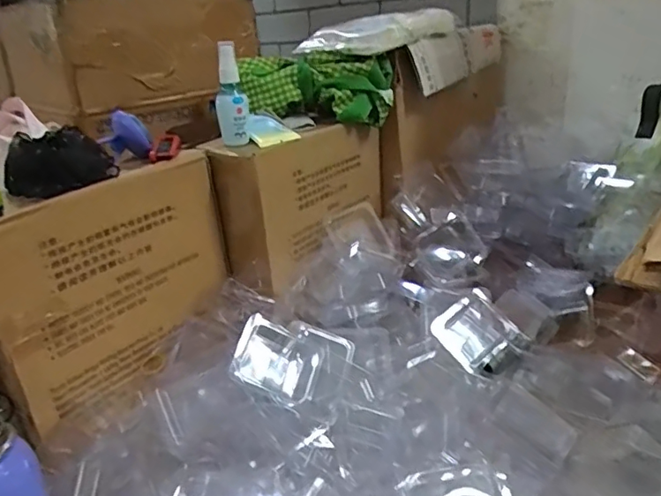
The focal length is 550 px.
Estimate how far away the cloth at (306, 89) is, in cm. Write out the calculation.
Opposite edges: (240, 83), (392, 91)
Physical size ≈ 21.6 cm
Size in the image = √((392 - 240)² + (91 - 83)²) = 152 px
Distance = focal length · physical size / size in the image = 550 · 21.6 / 152 = 78.2 cm
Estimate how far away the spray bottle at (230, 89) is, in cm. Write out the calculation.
Opposite edges: (232, 41), (232, 146)
Physical size ≈ 12.8 cm
Size in the image = 146 - 41 = 105 px
Distance = focal length · physical size / size in the image = 550 · 12.8 / 105 = 67.0 cm
